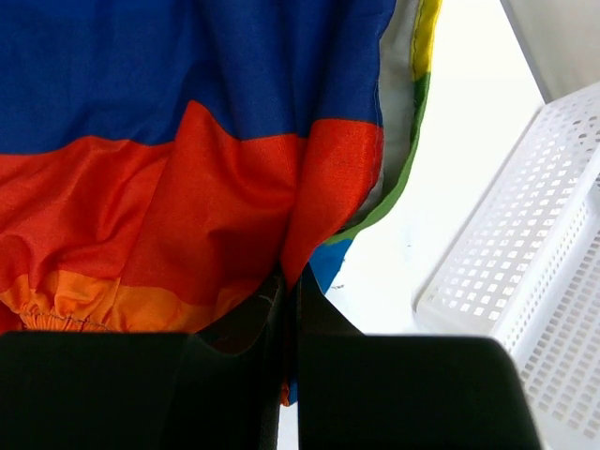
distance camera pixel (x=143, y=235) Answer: ~16cm.
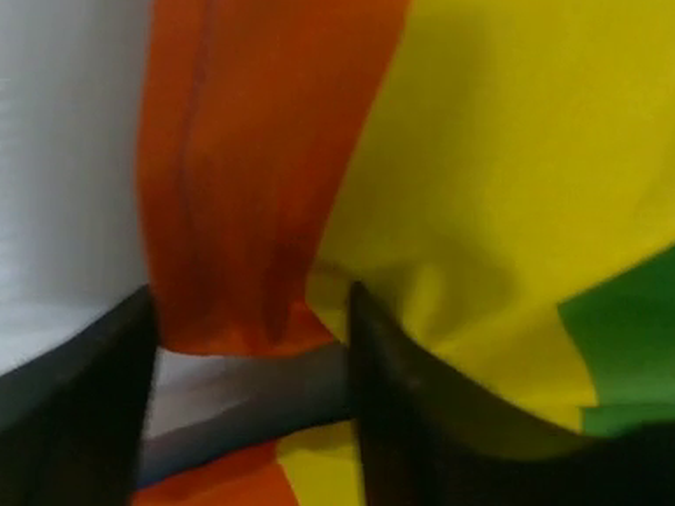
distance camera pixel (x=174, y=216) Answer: ~13cm.
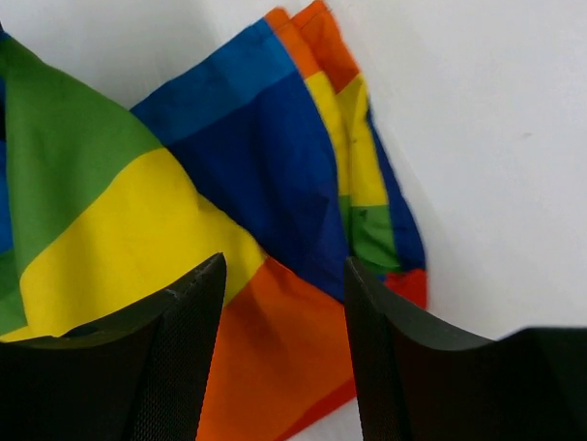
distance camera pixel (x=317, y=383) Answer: ~19cm.
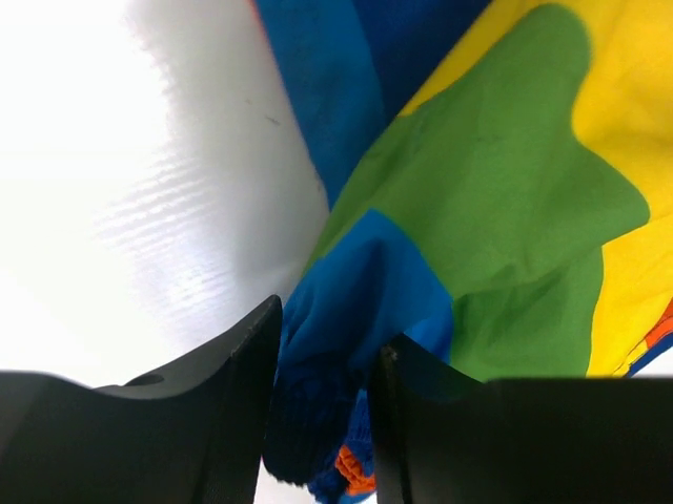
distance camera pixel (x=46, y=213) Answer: ~16cm.
